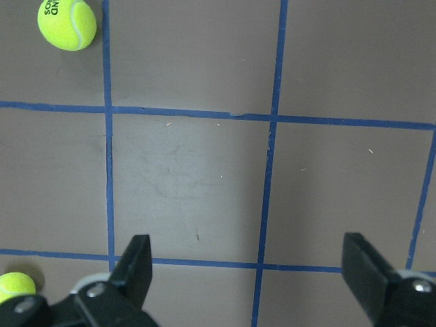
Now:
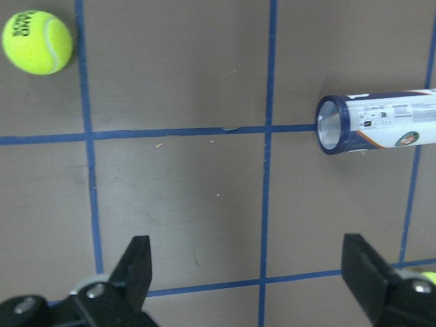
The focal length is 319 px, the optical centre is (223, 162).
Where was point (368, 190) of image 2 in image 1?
[376, 189]
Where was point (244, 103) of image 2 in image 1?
[253, 90]
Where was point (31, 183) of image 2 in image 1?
[57, 147]
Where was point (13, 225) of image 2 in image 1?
[40, 182]
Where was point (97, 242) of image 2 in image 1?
[108, 206]
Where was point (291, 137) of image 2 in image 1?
[297, 128]
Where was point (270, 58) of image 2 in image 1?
[281, 47]
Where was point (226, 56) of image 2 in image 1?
[238, 44]
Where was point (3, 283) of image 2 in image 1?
[29, 231]
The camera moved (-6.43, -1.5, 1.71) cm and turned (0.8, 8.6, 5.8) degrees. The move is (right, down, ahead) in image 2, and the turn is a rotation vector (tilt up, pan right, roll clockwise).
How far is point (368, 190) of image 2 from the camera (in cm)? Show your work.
Same point in image 1: (376, 189)
Lens distortion: small
With the camera's turn undone = (376, 189) rotated by (-0.8, -8.6, -5.8) degrees = (323, 179)
Disparity in x = 323 - 368 = -45 px
Pixels from centre = 323 - 223 = 100 px
Depth = (focal length · move right - pixels from centre · move ahead) / disparity = (319 · (-6.43) - 100 · 1.71) / (-45) = (-2051.17 - 171) / (-45) = -2222.17 / (-45) = 49.4 cm
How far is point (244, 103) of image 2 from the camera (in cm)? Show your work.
Same point in image 1: (253, 90)
Lens distortion: small
With the camera's turn undone = (253, 90) rotated by (-0.8, -8.6, -5.8) degrees = (198, 95)
Disparity in x = 198 - 244 = -46 px
Pixels from centre = 198 - 223 = -25 px
Depth = (focal length · move right - pixels from centre · move ahead) / disparity = (319 · (-6.43) - (-25) · 1.71) / (-46) = (-2051.17 - (-42.75)) / (-46) = -2008.42 / (-46) = 43.7 cm
